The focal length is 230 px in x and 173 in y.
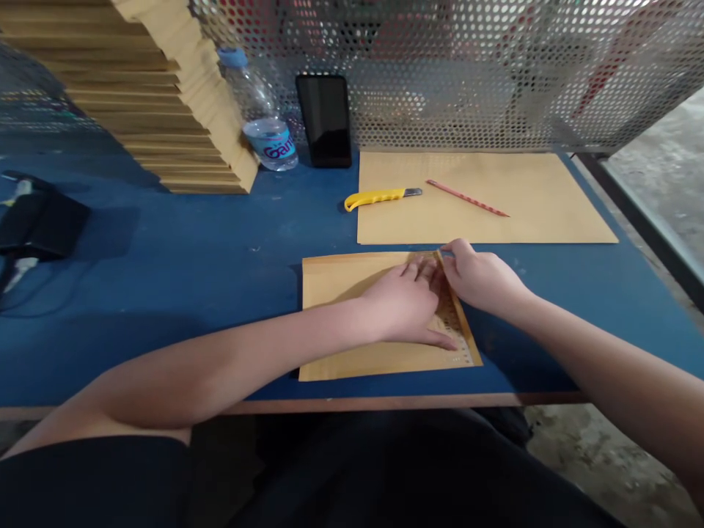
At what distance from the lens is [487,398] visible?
0.814 ft

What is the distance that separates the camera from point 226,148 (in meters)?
0.395

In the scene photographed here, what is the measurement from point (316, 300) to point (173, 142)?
14.43 inches

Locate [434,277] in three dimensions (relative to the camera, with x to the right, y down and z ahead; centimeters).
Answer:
(11.5, 2.5, 31.8)

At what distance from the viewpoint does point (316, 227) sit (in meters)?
0.400

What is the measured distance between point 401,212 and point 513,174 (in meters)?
0.272

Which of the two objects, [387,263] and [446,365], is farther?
[387,263]

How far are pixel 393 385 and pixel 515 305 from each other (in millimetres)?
181

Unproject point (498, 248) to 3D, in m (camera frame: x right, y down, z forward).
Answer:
(0.238, -0.033, 0.359)

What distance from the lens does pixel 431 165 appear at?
18.68 inches

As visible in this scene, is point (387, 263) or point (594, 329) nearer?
point (594, 329)

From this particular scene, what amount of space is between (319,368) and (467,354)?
0.584 ft

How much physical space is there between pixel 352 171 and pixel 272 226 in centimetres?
22.1

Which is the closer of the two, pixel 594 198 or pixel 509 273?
pixel 509 273

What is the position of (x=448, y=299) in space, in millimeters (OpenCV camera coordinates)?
(134, 65, 313)

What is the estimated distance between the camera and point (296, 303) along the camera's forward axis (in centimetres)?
33.1

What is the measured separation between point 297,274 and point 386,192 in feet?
0.803

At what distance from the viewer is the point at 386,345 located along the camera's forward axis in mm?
288

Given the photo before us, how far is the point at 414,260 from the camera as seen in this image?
0.339 metres

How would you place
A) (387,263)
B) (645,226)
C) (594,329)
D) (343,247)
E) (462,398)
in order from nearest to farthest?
(594,329) → (462,398) → (387,263) → (343,247) → (645,226)

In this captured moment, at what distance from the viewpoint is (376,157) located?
0.503 metres

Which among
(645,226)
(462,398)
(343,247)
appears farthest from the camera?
(645,226)

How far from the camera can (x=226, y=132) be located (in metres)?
0.389
